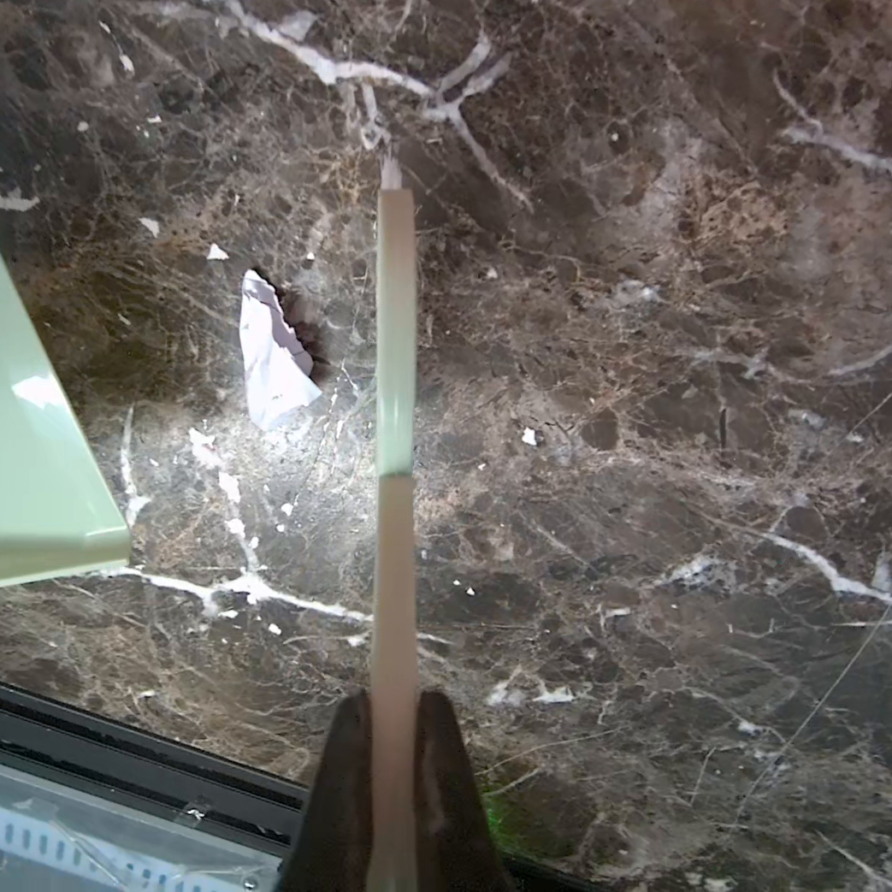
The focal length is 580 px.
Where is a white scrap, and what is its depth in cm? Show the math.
Location: (281, 387)
Edges: (247, 270), (288, 412)
Apparent size = sqrt((288 - 247)^2 + (412 - 270)^2) = 148 px
Actual size ≈ 5.9 cm
Distance = focal length * actual size / apparent size = 580 * 5.9 / 148 = 23.1 cm
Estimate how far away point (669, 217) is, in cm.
21.6
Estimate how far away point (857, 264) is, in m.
0.22
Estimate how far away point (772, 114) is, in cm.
20.3
